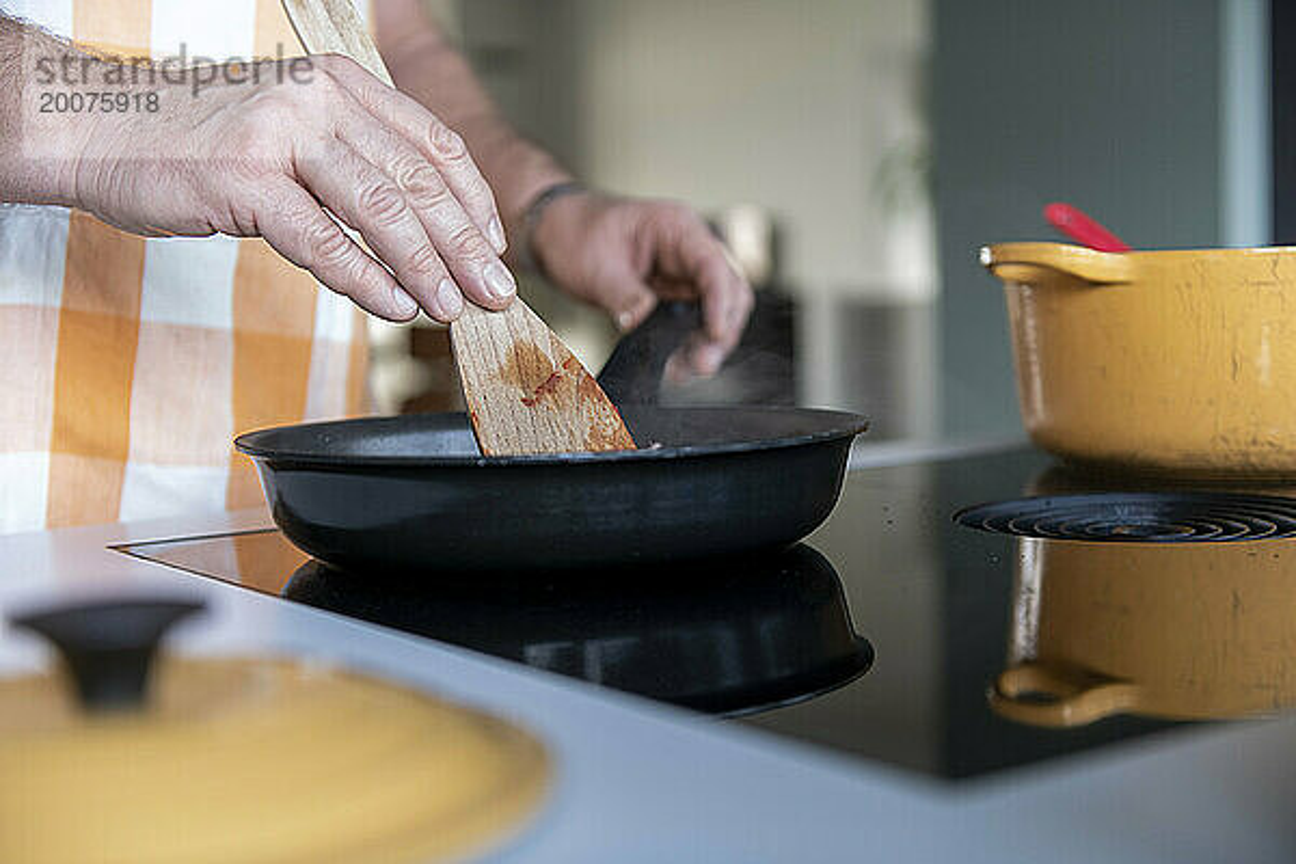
[request] Give the depth of the black frying pan relative to the camera. (Unit: inches) A rough figure will do. Answer in a sentence.
[reply] The scene depth at the black frying pan is 34 inches.
